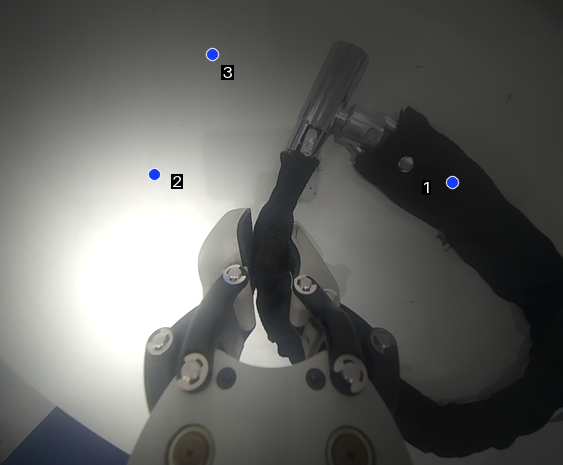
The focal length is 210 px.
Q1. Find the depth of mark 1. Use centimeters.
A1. Approx. 9.1cm.

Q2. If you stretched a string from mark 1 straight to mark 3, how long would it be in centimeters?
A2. Approx. 13.2cm.

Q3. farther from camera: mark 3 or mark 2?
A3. Mark 2.

